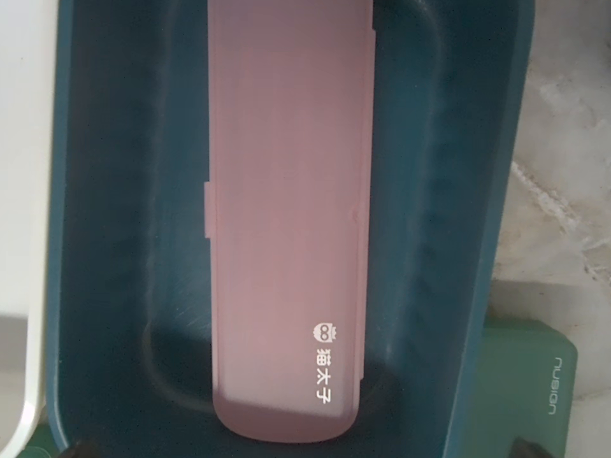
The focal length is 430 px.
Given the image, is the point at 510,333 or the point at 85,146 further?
the point at 510,333

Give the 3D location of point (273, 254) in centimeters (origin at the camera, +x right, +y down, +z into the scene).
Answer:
(-1.5, 1.1, 19.9)

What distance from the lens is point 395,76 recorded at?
20.5 centimetres

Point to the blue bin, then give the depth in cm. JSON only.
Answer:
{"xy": [502, 174], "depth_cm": 15.2}

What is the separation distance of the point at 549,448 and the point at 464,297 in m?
0.107

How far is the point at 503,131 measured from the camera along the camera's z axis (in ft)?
0.491

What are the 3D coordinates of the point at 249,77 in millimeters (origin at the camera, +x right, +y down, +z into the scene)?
(-25, -63, 189)

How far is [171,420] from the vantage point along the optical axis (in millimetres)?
218

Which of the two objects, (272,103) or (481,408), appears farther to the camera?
(481,408)

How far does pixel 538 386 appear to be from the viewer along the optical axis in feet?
0.684

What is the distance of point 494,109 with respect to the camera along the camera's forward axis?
0.155 m

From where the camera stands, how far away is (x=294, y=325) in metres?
0.203

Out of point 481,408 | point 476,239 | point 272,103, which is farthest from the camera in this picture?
point 481,408

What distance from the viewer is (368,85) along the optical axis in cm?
18.8

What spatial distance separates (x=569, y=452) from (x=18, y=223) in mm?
323

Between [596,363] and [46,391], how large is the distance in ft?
0.870

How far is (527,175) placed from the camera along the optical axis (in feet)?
0.716

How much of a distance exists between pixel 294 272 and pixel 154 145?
9.0cm
